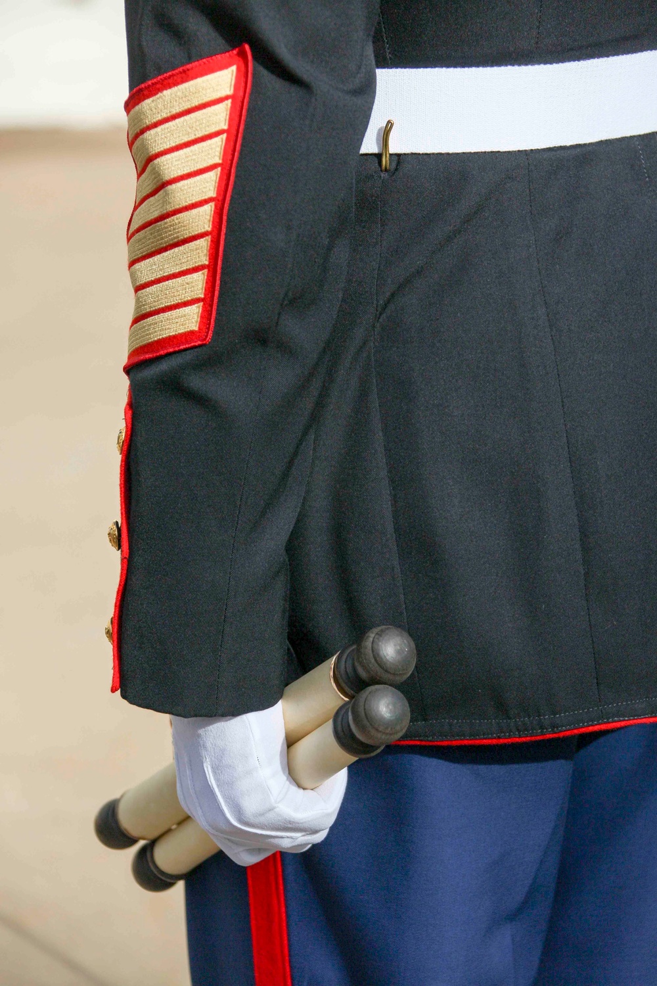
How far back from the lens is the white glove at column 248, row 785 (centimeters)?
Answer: 102.3 centimeters or so.
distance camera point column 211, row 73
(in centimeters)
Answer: It's 95.8 centimeters away.
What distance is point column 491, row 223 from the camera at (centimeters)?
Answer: Roughly 102.6 centimeters from the viewpoint.
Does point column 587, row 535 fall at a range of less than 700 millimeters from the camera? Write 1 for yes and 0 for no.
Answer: 0
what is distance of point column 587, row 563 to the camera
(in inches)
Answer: Maybe 41.2 inches.
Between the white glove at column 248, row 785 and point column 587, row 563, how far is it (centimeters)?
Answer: Looks like 22.9 centimeters.
